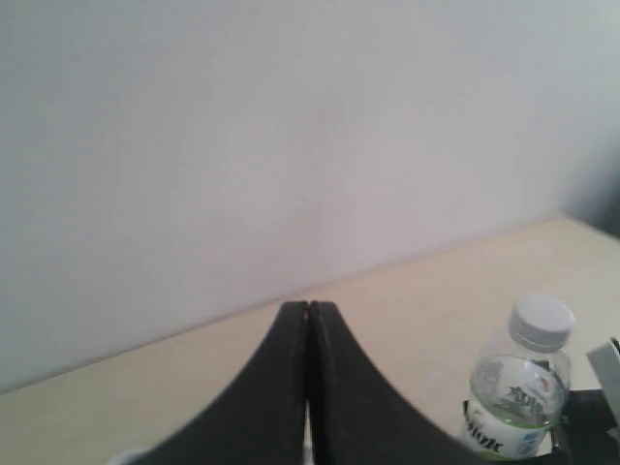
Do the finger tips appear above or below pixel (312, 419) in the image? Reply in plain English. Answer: In the image, the finger tips are above pixel (312, 419).
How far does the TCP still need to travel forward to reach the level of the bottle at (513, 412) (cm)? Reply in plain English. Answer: Approximately 18.6 cm.
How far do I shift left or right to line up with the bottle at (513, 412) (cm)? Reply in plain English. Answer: 15.3 cm to the right or so.
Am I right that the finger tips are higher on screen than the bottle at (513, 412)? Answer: Yes.
